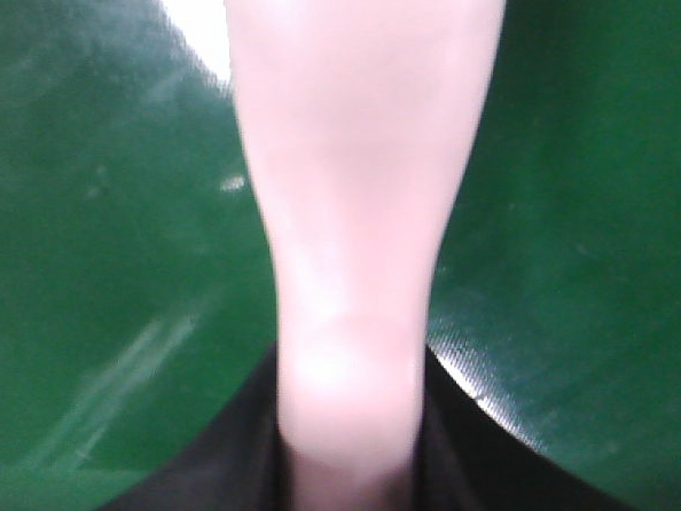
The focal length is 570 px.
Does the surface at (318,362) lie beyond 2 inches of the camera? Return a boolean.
true
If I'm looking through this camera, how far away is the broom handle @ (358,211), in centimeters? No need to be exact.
8 centimeters.
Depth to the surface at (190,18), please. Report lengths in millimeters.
146 millimeters, roughly.
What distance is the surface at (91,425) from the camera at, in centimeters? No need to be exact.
Estimated at 20 centimeters.
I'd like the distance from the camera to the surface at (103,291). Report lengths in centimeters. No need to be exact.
18 centimeters, roughly.
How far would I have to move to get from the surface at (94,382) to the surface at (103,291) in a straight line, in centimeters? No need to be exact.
approx 3 centimeters
